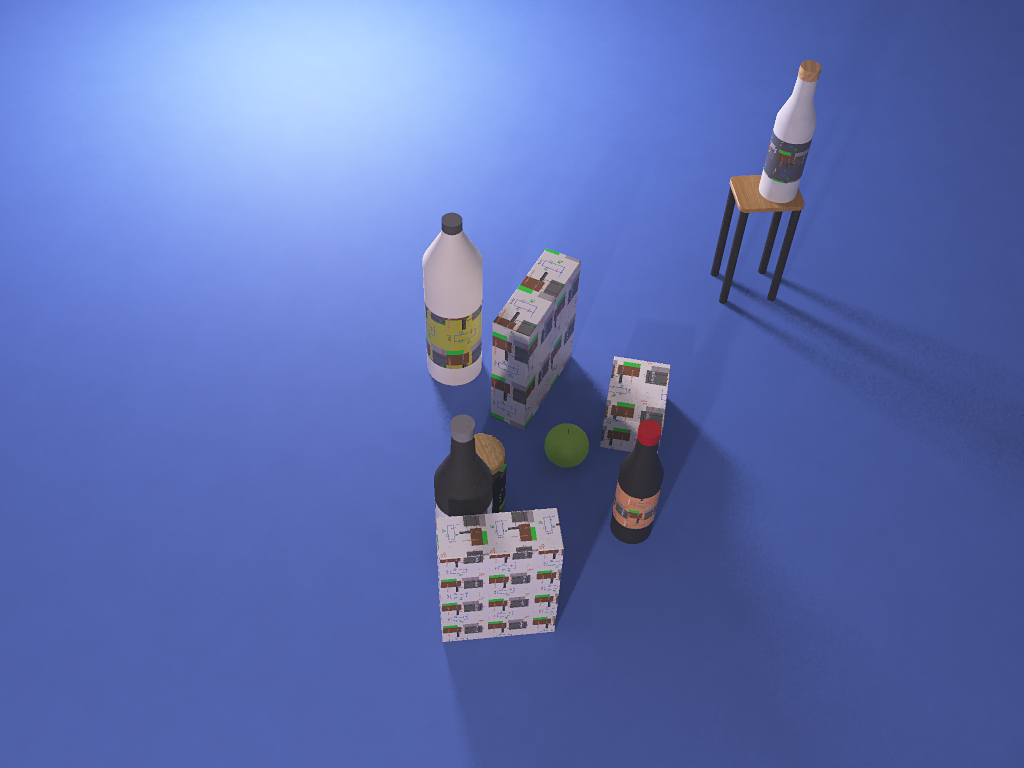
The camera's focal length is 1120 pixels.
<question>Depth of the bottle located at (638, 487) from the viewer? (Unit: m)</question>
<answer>1.50</answer>
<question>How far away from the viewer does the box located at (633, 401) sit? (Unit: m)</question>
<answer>1.68</answer>
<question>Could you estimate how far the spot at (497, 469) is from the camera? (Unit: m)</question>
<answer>1.53</answer>
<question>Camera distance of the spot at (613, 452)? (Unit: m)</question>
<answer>1.71</answer>
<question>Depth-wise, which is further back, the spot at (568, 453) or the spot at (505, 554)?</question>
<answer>spot at (568, 453)</answer>
